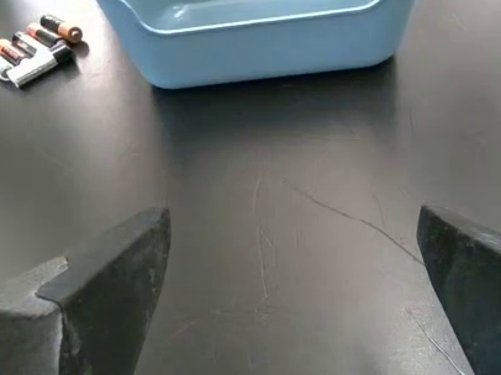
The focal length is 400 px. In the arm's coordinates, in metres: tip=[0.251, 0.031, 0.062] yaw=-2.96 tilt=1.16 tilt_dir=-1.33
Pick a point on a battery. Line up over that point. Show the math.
Battery: pixel (70, 31)
Where the gripper would land: (304, 332)
Gap right in the image ≈ -0.173 m
Gap up in the image ≈ 0.251 m
Image right, in the arm's axes = (cos(yaw), sin(yaw)) = (cos(-2.96), sin(-2.96)) = (-0.984, -0.181)
Image up, in the arm's axes = (-sin(yaw), cos(yaw)) = (0.181, -0.984)
Move = gap right * image right + gap up * image up = -0.173 * (-0.984, -0.181) + 0.251 * (0.181, -0.984) = (0.216, -0.216) m
Target = tip + move = (0.251, 0.031) + (0.216, -0.216) = (0.467, -0.185) m
Distance to move = sqrt(0.216^2 + (-0.216)^2) = 0.305 m
Lined up before moving (within 0.02 m)? 0.305 >= 0.02, so no
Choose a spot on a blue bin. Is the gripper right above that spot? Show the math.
Blue bin: pixel (238, 5)
Where the gripper would land: (304, 332)
Gap right in the image ≈ -0.032 m
Gap up in the image ≈ 0.280 m
Image right, in the arm's axes = (cos(yaw), sin(yaw)) = (cos(-2.96), sin(-2.96)) = (-0.984, -0.181)
Image up, in the arm's axes = (-sin(yaw), cos(yaw)) = (0.181, -0.984)
Move = gap right * image right + gap up * image up = -0.032 * (-0.984, -0.181) + 0.280 * (0.181, -0.984) = (0.082, -0.270) m
Target = tip + move = (0.251, 0.031) + (0.082, -0.270) = (0.333, -0.239) m
Distance to move = sqrt(0.082^2 + (-0.270)^2) = 0.282 m
Lined up (within 0.02 m)? 0.282 >= 0.02, so no
